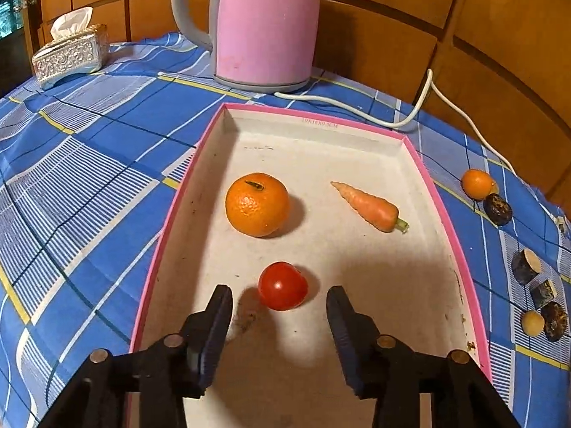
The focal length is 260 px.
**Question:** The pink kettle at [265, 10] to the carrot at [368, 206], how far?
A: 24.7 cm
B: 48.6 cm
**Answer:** A: 24.7 cm

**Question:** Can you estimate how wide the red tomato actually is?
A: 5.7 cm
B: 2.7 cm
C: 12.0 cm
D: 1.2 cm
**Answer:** B: 2.7 cm

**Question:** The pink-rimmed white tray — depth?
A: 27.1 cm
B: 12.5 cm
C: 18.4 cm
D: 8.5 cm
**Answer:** B: 12.5 cm

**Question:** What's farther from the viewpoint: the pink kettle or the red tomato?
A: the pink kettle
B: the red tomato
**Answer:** A: the pink kettle

